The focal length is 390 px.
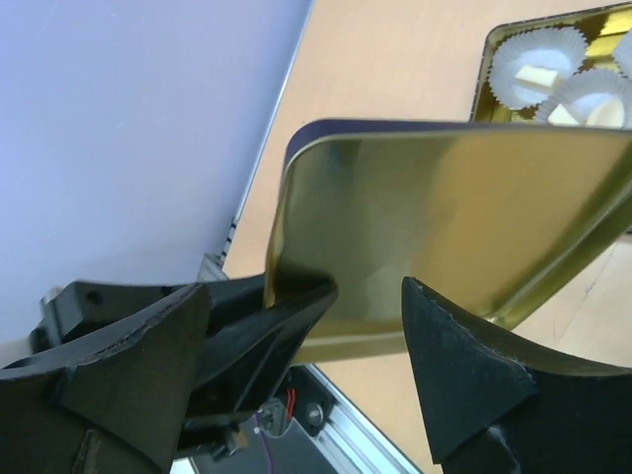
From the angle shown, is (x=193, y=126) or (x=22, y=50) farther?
(x=193, y=126)

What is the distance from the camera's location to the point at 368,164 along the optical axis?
0.476 ft

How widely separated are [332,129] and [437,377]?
0.082 m

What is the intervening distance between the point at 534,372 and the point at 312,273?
141 millimetres

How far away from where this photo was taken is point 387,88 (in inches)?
19.50

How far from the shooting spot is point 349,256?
0.192 m

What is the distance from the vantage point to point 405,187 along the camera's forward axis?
0.519ft

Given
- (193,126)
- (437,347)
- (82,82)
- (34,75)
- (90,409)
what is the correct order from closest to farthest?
(90,409)
(437,347)
(34,75)
(82,82)
(193,126)

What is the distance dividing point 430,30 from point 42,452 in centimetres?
51.9

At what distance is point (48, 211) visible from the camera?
1.763 feet

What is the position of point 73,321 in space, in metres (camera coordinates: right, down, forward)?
(-0.096, 0.032, 0.151)

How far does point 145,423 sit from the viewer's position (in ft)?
0.312

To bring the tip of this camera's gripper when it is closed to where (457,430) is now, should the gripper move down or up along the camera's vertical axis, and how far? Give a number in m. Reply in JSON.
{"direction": "down", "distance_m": 0.025}

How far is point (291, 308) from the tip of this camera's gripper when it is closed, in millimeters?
49

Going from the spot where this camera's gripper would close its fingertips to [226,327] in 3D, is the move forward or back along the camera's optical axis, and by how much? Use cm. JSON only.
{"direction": "forward", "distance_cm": 3.4}

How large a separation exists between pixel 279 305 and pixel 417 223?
77 mm

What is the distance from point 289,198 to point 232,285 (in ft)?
0.215

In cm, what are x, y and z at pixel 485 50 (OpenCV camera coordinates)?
(15.7, -17.7, 36.2)

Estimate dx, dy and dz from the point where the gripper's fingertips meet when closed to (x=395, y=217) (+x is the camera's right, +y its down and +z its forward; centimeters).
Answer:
(4.0, -2.9, 2.5)

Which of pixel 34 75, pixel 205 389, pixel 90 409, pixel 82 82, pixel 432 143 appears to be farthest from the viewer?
pixel 82 82

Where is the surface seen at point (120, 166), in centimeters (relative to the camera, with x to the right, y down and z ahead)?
(-29.2, -10.9, 57.3)

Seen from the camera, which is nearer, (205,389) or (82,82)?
(205,389)

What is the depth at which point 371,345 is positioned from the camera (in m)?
0.256

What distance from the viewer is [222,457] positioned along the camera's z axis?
20.0 centimetres

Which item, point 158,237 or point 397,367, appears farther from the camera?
point 158,237

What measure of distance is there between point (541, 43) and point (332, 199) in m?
0.321

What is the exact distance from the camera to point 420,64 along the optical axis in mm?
465
